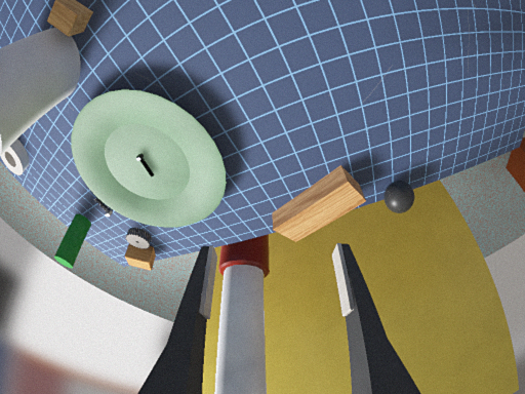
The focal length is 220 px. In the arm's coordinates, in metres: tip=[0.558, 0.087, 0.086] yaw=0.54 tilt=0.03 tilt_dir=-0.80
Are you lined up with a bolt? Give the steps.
Bolt: pixel (145, 164)
Going straight down, the gripper lands at: (269, 129)
Offset right in the picture ≈ -0.133 m
Offset up in the picture ≈ -0.025 m
Picture right, in the arm's axes = (cos(yaw), sin(yaw)) = (cos(0.54), sin(0.54)) = (0.858, 0.514)
Picture up, in the arm's axes = (-sin(yaw), cos(yaw)) = (-0.514, 0.858)
Move = offset right * picture right + offset up * picture up = -0.133 * (0.858, 0.514) + (-0.025) * (-0.514, 0.858) = (-0.101, -0.090) m
Target = tip + move = (0.558, 0.087) + (-0.101, -0.090) = (0.457, -0.003) m
Distance to move = sqrt((-0.101)^2 + (-0.090)^2) = 0.135 m
Lined up (within 0.02 m)? 0.135 >= 0.02, so no
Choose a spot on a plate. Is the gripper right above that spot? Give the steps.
Plate: pixel (162, 148)
Going straight down, the gripper lands at: (269, 129)
Offset right in the picture ≈ -0.108 m
Offset up in the picture ≈ -0.011 m
Picture right, in the arm's axes = (cos(yaw), sin(yaw)) = (cos(0.54), sin(0.54)) = (0.858, 0.514)
Picture up, in the arm's axes = (-sin(yaw), cos(yaw)) = (-0.514, 0.858)
Move = offset right * picture right + offset up * picture up = -0.108 * (0.858, 0.514) + (-0.011) * (-0.514, 0.858) = (-0.087, -0.065) m
Target = tip + move = (0.558, 0.087) + (-0.087, -0.065) = (0.471, 0.022) m
Distance to move = sqrt((-0.087)^2 + (-0.065)^2) = 0.109 m
Lined up (within 0.02 m)? 0.109 >= 0.02, so no
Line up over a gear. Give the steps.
Gear: pixel (138, 238)
Going straight down, the gripper lands at: (269, 129)
Offset right in the picture ≈ -0.208 m
Offset up in the picture ≈ -0.164 m
Picture right, in the arm's axes = (cos(yaw), sin(yaw)) = (cos(0.54), sin(0.54)) = (0.858, 0.514)
Picture up, in the arm's axes = (-sin(yaw), cos(yaw)) = (-0.514, 0.858)
Move = offset right * picture right + offset up * picture up = -0.208 * (0.858, 0.514) + (-0.164) * (-0.514, 0.858) = (-0.094, -0.248) m
Target = tip + move = (0.558, 0.087) + (-0.094, -0.248) = (0.464, -0.161) m
Distance to move = sqrt((-0.094)^2 + (-0.248)^2) = 0.265 m
Lined up before the move (within 0.02 m)? 0.265 >= 0.02, so no
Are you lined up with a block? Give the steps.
Block: pixel (318, 205)
Going straight down, the gripper lands at: (269, 129)
Offset right in the picture ≈ 0.051 m
Offset up in the picture ≈ -0.077 m
Picture right, in the arm's axes = (cos(yaw), sin(yaw)) = (cos(0.54), sin(0.54)) = (0.858, 0.514)
Picture up, in the arm's axes = (-sin(yaw), cos(yaw)) = (-0.514, 0.858)
Move = offset right * picture right + offset up * picture up = 0.051 * (0.858, 0.514) + (-0.077) * (-0.514, 0.858) = (0.083, -0.040) m
Target = tip + move = (0.558, 0.087) + (0.083, -0.040) = (0.641, 0.047) m
Distance to move = sqrt(0.083^2 + (-0.040)^2) = 0.092 m
Lined up (within 0.02 m)? 0.092 >= 0.02, so no
